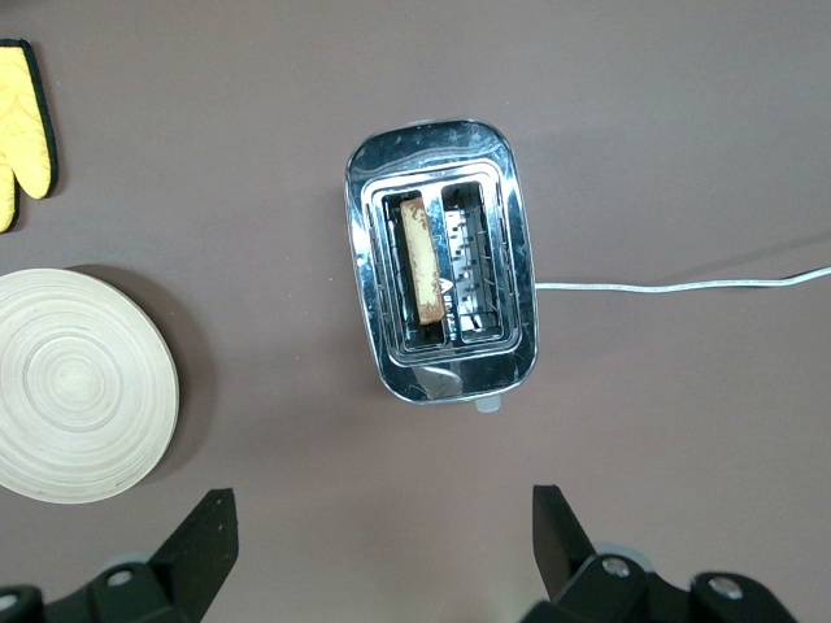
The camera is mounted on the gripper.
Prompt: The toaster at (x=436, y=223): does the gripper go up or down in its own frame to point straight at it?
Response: up

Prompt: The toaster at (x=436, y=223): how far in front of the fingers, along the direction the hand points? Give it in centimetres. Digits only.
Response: 28.8

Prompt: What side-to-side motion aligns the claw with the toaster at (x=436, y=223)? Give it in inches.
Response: right: 1.2

